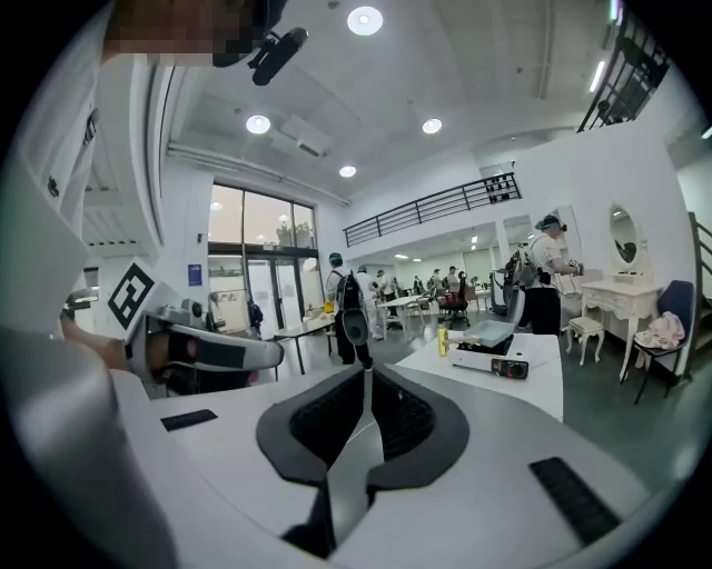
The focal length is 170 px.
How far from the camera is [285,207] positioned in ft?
16.289

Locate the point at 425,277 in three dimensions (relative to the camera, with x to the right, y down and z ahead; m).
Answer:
(2.320, -0.213, 5.923)

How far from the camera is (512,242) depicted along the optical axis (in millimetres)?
3658

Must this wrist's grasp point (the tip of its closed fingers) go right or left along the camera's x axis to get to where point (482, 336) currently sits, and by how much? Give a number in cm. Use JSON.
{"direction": "right", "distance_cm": 55.8}

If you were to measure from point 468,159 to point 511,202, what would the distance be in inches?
72.61

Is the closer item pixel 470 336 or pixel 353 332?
pixel 470 336

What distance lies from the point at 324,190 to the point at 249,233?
9.474 ft

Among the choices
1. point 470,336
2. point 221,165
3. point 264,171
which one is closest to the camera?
point 470,336

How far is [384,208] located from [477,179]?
3123 mm

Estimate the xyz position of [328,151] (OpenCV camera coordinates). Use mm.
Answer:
(-981, -3884, 4175)

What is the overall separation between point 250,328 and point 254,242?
2.301 metres

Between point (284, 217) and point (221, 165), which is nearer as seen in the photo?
point (221, 165)

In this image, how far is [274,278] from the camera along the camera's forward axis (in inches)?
177.45

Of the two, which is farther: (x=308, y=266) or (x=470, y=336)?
(x=308, y=266)

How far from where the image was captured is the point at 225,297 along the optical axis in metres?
3.366

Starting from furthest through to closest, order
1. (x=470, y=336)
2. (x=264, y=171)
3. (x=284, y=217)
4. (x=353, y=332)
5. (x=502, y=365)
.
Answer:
(x=284, y=217)
(x=264, y=171)
(x=353, y=332)
(x=470, y=336)
(x=502, y=365)

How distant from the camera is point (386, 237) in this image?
557.8 centimetres

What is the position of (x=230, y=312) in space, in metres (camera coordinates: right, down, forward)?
(-3.144, 0.715, 3.407)

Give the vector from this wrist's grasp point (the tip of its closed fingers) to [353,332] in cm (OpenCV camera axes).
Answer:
(-10.2, 56.7, 193.2)

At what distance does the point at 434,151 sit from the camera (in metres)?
4.270

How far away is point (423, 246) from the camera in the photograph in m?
5.371

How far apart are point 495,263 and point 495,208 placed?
177.5cm

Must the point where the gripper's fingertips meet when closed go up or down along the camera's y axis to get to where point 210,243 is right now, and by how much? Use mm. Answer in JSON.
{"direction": "up", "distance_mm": 1013}

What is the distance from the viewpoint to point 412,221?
200.12 inches

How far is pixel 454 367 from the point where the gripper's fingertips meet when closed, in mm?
758

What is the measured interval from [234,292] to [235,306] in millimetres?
331

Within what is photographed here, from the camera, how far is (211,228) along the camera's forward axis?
3.269 metres
